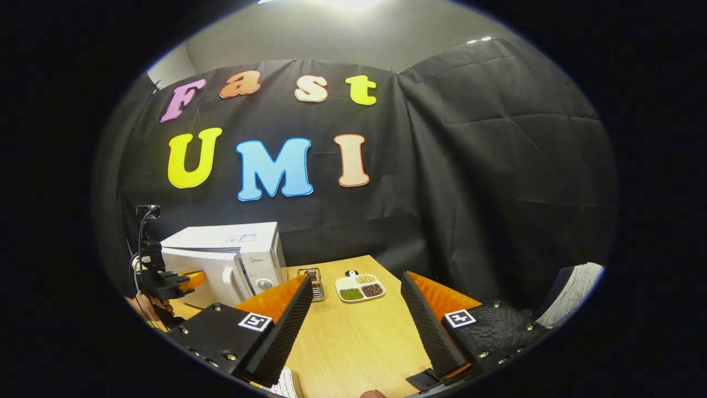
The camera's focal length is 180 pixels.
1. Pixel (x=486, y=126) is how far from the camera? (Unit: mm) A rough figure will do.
Somewhere near 513mm.
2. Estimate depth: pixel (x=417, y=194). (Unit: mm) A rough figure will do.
That's 921mm.
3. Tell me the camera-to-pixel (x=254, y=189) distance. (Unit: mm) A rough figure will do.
696mm or so.
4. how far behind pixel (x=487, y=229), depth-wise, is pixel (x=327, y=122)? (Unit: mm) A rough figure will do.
I'd say 226mm.
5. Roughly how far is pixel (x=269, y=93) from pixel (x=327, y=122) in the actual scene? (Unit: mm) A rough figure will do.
Somewhere around 388mm.
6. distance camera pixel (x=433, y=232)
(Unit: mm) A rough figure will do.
Maybe 833mm.
